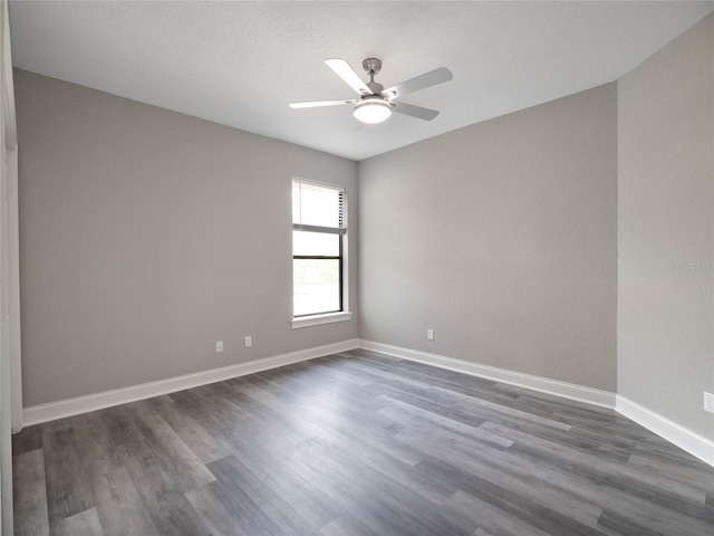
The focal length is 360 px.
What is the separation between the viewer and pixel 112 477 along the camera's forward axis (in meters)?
2.13

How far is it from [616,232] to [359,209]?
10.3ft

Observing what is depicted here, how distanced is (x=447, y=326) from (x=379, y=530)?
2.75m

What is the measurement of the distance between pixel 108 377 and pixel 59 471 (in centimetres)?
107

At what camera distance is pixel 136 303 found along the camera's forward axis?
3.30m

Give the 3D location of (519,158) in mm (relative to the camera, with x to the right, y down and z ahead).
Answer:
(1610, -1090, 3605)

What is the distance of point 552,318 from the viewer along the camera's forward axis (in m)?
3.40

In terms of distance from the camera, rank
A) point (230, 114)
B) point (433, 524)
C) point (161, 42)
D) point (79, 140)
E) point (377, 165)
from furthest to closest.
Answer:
point (377, 165) → point (230, 114) → point (79, 140) → point (161, 42) → point (433, 524)

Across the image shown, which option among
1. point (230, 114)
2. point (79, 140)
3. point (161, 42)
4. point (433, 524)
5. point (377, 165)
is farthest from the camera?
point (377, 165)

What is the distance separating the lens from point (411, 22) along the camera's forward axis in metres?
2.27

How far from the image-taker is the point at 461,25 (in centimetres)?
230

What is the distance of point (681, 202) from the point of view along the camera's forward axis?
8.05ft

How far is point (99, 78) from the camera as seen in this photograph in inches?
114

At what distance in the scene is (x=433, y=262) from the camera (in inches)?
172

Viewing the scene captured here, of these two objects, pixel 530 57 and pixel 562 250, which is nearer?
pixel 530 57

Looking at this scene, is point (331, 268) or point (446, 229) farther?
point (331, 268)

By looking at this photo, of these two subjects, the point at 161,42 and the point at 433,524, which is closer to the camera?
the point at 433,524

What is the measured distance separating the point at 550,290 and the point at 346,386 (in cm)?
216

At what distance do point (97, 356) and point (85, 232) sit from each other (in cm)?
105

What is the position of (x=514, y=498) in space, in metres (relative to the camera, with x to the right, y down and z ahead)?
(0.83, 1.22, 1.92)

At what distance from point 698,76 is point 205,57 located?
10.9 ft

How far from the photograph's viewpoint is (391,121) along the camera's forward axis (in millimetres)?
3803

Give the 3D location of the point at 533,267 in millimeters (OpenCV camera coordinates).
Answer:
(1715, -5, 3525)
